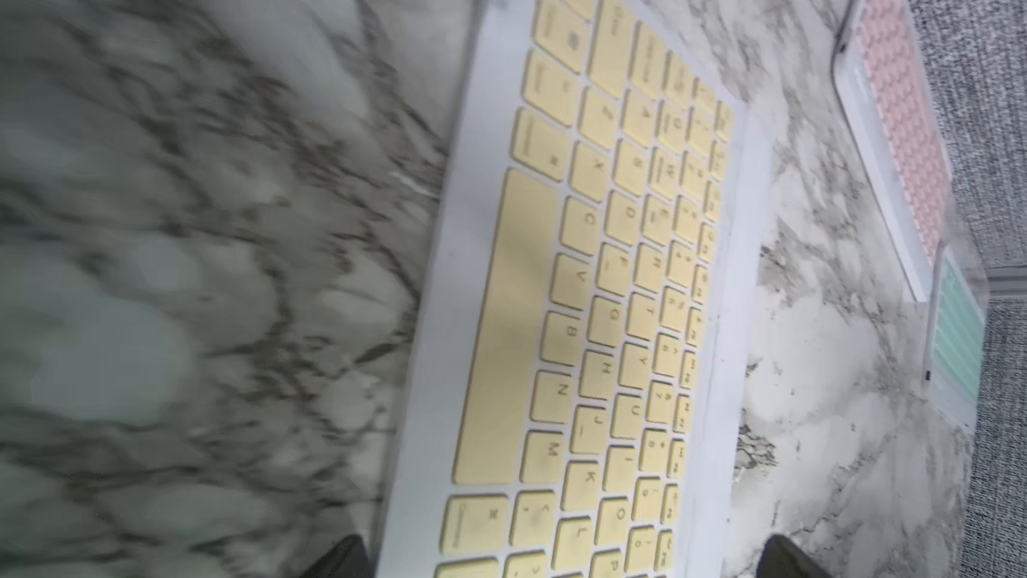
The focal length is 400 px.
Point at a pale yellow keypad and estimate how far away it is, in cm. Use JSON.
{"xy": [560, 29], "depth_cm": 10.8}
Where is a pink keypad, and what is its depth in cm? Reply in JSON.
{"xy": [892, 63], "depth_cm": 24.2}
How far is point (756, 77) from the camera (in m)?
0.166
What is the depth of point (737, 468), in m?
0.172
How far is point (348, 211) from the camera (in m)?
0.082
